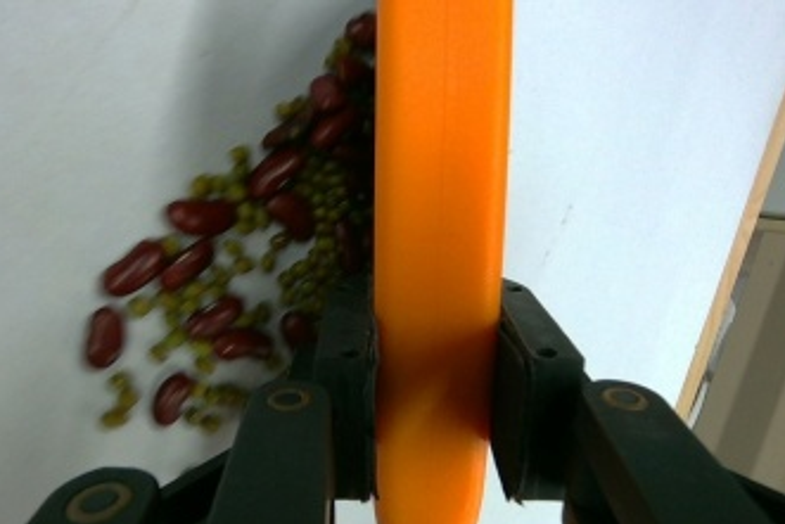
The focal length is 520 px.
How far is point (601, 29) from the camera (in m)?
0.19
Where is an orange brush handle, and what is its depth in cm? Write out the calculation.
Pixel: (444, 53)
Edges: (374, 283), (498, 285)
Span in the image = √((498 - 374)² + (285 - 283)²) = 124 px
Physical span ≈ 1.9 cm
Depth = focal length × physical span / span in the image = 520 × 1.9 / 124 = 8.0 cm
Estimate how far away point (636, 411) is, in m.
0.07
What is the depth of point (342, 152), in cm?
13.4
